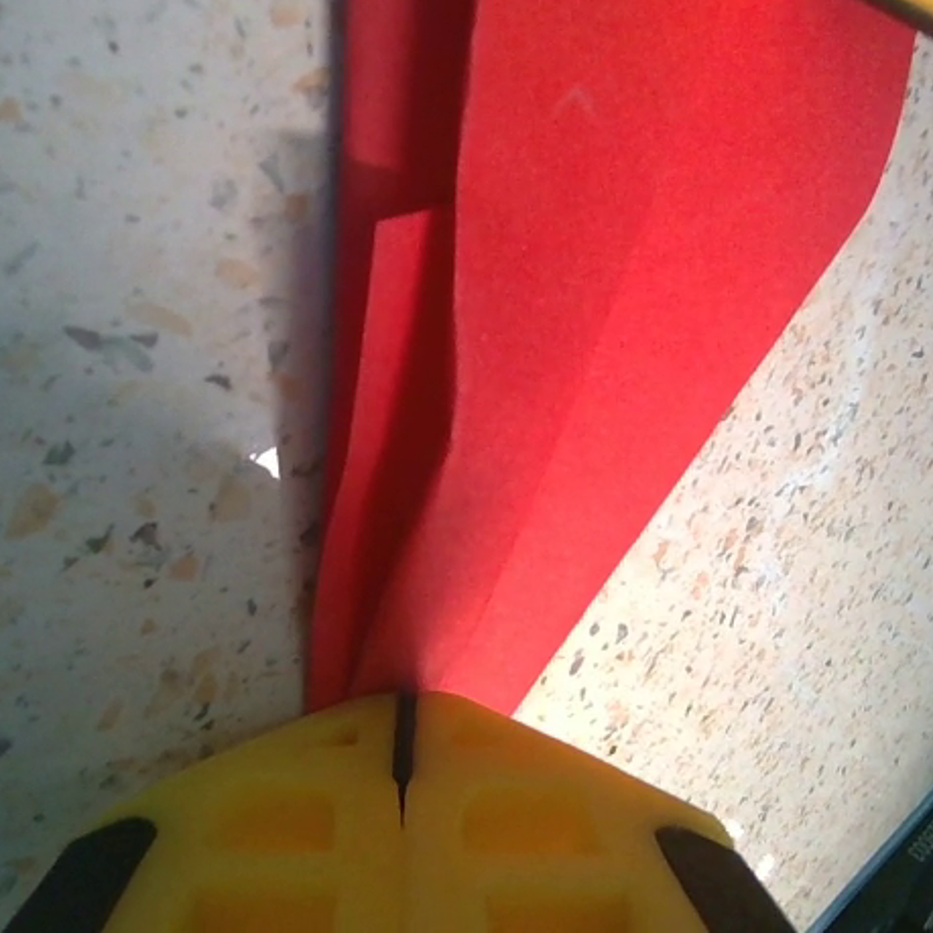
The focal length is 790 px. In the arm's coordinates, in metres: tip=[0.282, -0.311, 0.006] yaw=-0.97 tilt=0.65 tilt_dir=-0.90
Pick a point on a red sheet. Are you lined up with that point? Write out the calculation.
Red sheet: at (657, 161)
Going straight down, the gripper lands at: (394, 726)
Offset right in the image ~ 0.033 m
Offset up in the image ~ 0.062 m
Image right, in the arm's axes = (cos(yaw), sin(yaw)) = (cos(-0.97), sin(-0.97)) = (0.565, -0.825)
Image up, in the arm's axes = (-sin(yaw), cos(yaw)) = (0.825, 0.565)
Move = offset right * image right + offset up * image up = 0.033 * (0.565, -0.825) + 0.062 * (0.825, 0.565) = (0.070, 0.008) m
Goal = tip + move = (0.282, -0.311) + (0.070, 0.008) = (0.352, -0.303) m
Distance to move = sqrt(0.070**2 + 0.008**2) = 0.070 m
Lined up (within 0.02 m)? 0.070 >= 0.02, so no
